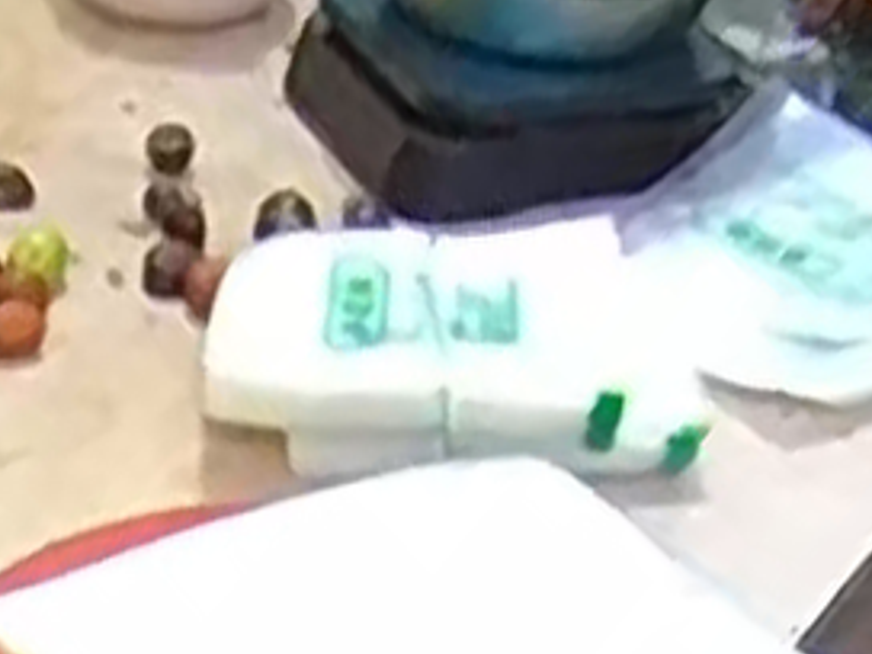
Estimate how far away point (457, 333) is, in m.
0.78
